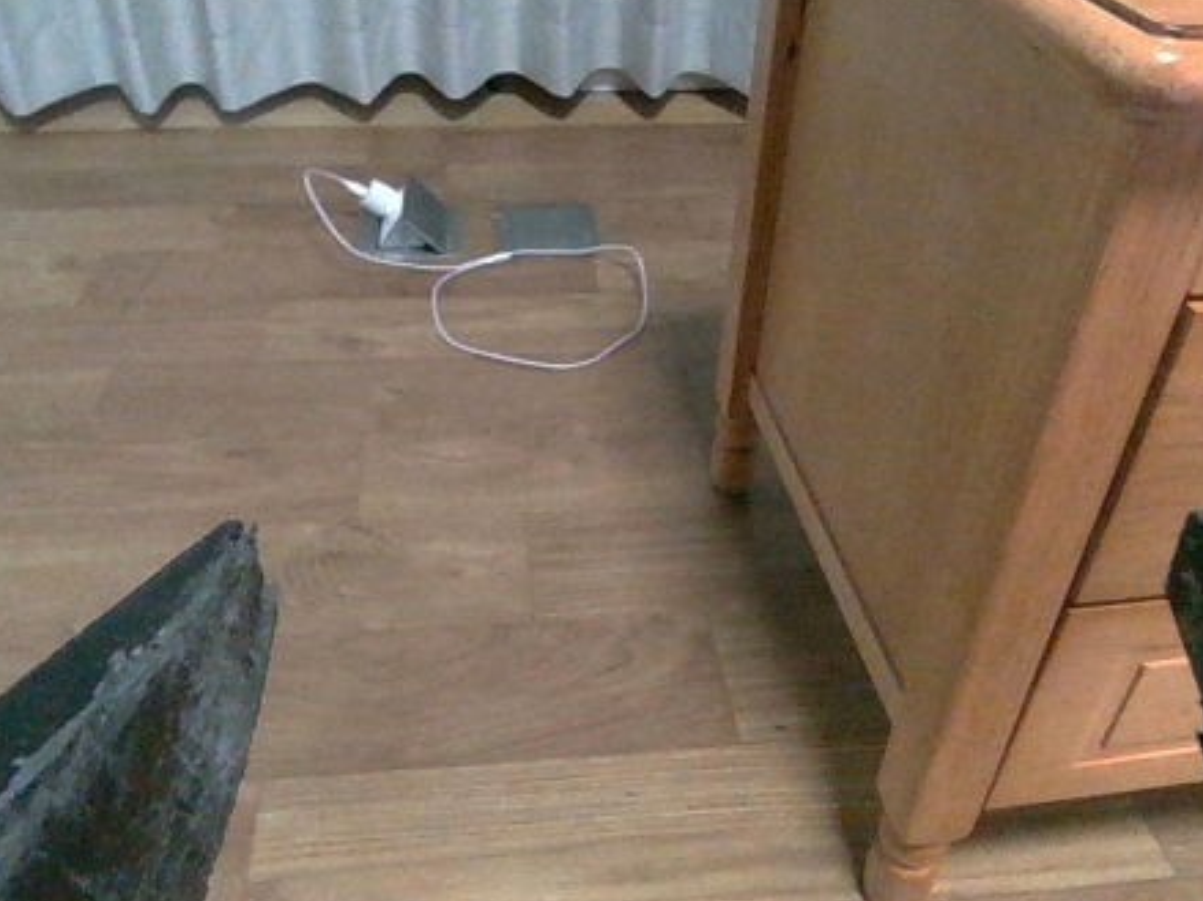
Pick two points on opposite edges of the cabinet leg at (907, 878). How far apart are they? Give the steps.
Physical size ≈ 3.6 cm
Endpoints: (867, 861), (929, 888)
Apparent size = √((929 - 867)² + (888 - 861)²) = 68 px
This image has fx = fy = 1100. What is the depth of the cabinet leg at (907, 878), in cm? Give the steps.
Depth = focal length · physical size / apparent size = 1100 · 3.6 / 68 = 58.2 cm
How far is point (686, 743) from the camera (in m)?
0.734
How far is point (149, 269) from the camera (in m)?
1.269
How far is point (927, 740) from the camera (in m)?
0.533
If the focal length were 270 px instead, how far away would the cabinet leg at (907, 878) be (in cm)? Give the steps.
Depth = focal length · physical size / apparent size = 270 · 3.6 / 68 = 14.3 cm
